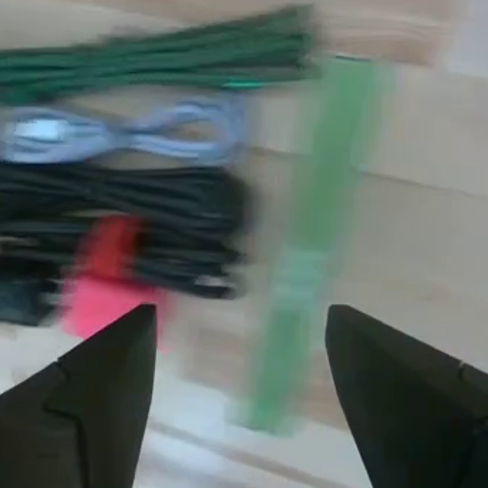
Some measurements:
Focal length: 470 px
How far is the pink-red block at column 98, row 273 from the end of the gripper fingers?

Approximately 11.7 cm.

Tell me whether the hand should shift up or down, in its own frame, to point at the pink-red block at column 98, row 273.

Down.

